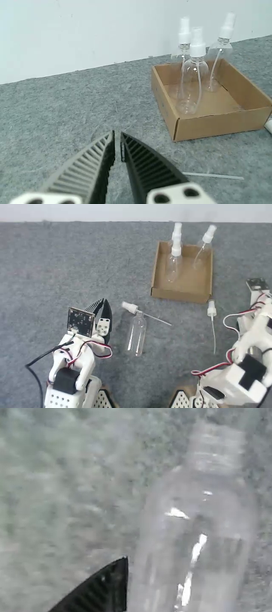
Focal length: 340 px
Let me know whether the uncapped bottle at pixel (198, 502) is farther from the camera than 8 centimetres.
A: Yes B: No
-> A
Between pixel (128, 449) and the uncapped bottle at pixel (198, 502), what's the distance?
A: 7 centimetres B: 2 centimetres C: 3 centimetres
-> C
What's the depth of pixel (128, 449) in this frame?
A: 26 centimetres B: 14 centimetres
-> B
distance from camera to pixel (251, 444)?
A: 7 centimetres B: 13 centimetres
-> B
